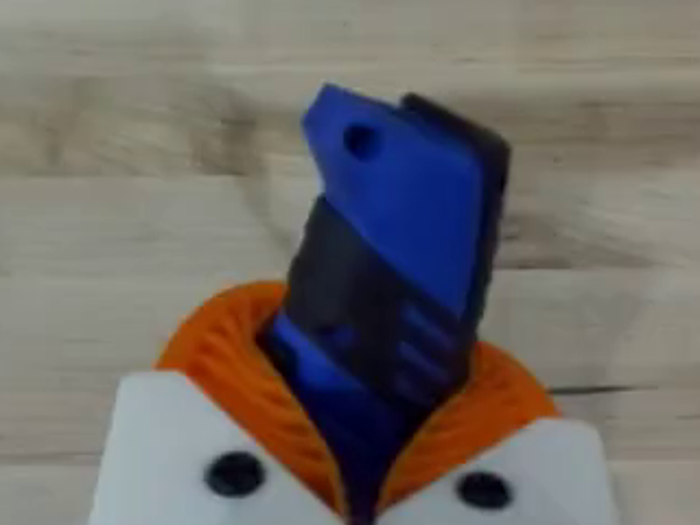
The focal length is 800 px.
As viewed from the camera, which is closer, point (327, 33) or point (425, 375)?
point (425, 375)

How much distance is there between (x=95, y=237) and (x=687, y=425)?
0.970 feet

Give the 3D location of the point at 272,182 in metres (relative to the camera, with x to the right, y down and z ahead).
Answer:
(-0.037, -0.038, 0.376)

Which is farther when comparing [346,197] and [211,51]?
[211,51]

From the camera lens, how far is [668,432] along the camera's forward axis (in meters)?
0.384

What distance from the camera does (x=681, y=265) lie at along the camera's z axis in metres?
0.382

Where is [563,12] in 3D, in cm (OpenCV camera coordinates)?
(9.9, -11.7, 37.5)

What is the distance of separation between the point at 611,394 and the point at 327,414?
0.264 m

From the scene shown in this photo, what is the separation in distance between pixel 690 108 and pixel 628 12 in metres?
0.053

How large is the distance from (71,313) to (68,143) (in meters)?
0.081

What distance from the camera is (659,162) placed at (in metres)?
0.379

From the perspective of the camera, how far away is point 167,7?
37.1cm

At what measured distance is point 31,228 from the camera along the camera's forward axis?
375 mm

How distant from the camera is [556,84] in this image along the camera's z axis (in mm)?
377

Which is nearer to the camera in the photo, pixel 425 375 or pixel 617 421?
pixel 425 375

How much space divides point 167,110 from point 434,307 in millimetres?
256

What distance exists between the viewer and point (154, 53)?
372 mm

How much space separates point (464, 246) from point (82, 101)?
27.6 cm

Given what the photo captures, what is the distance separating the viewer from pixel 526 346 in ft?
1.252

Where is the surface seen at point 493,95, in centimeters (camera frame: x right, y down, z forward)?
(6.7, -7.8, 37.6)

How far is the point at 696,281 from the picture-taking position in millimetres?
382
